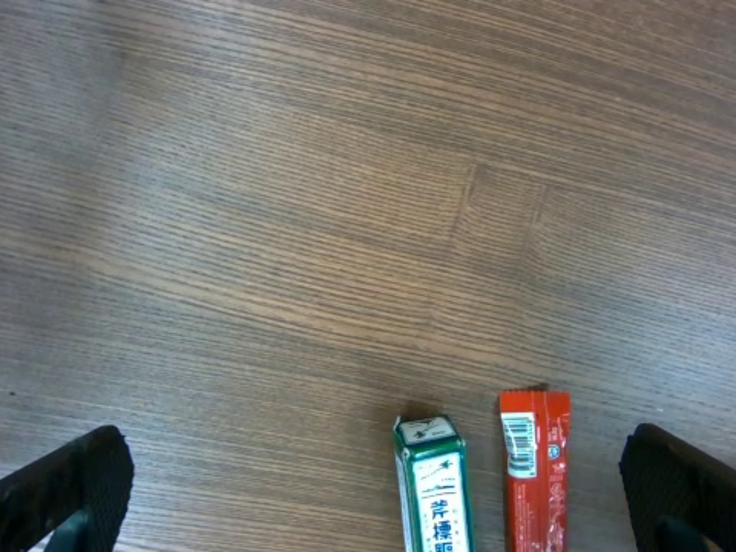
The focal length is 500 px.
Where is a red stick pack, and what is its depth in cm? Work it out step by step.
Location: (534, 408)
Edge pixels: (508, 471), (566, 471)
Apparent span = 566 - 508 = 58 px
Physical span: about 3.0 cm
Depth = focal length * physical span / apparent span = 500 * 3.0 / 58 = 25.9 cm
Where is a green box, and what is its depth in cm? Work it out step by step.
Location: (431, 450)
Edge pixels: (400, 488), (467, 482)
Apparent span = sqrt((467 - 400)^2 + (488 - 482)^2) = 67 px
Physical span: about 3.1 cm
Depth = focal length * physical span / apparent span = 500 * 3.1 / 67 = 23.1 cm
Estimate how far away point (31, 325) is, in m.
0.224
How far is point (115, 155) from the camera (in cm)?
22.0
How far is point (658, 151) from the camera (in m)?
0.246
